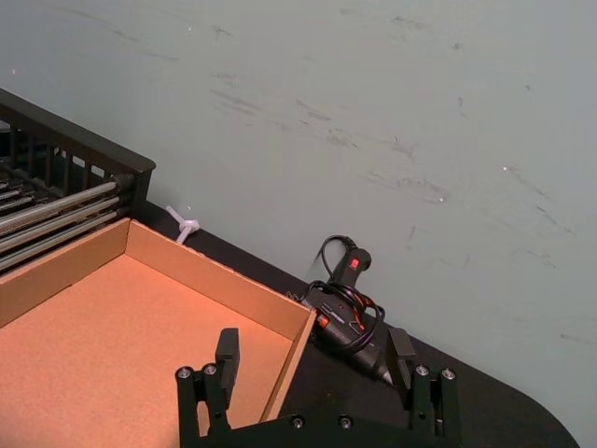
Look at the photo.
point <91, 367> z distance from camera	24.9 centimetres
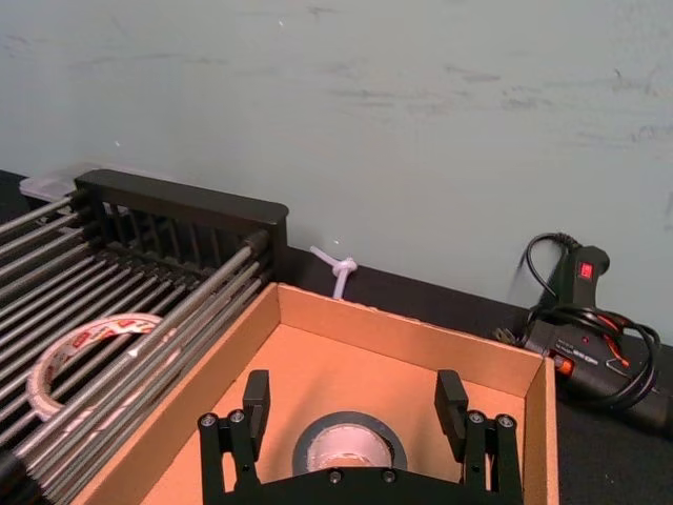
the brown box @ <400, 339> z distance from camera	29.3 centimetres
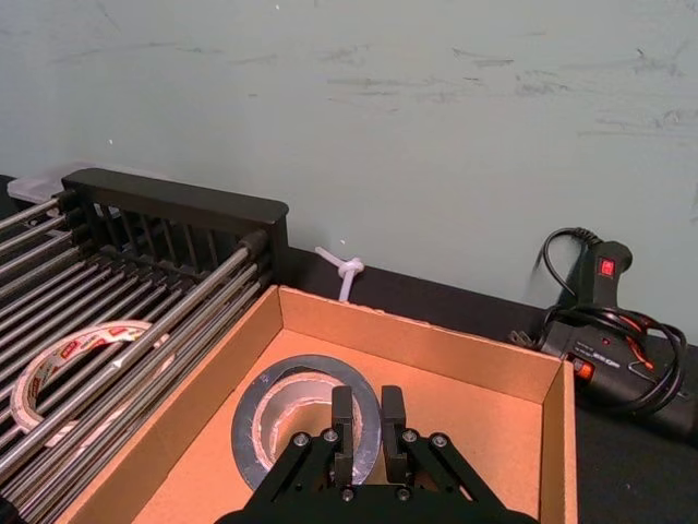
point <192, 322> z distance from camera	24.5 centimetres
